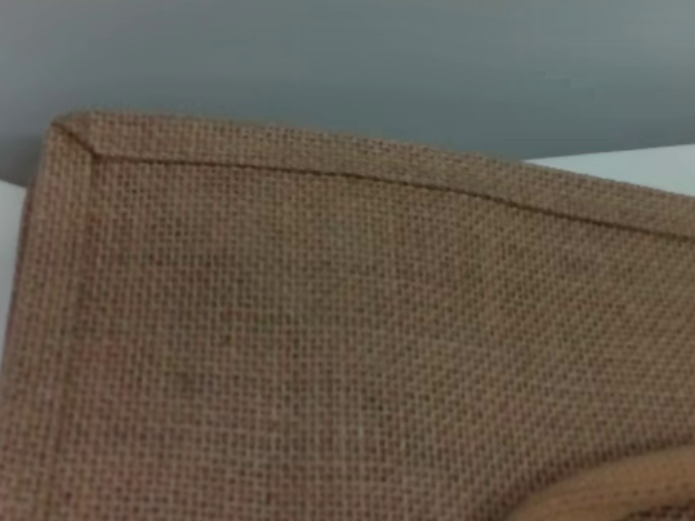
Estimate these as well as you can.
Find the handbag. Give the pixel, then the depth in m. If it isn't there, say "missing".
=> <325, 368>, 0.215 meters
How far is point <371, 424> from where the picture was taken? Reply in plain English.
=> Point <371, 424> sits about 0.209 meters away.
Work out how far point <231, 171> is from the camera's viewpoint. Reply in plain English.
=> It's about 0.241 meters away.
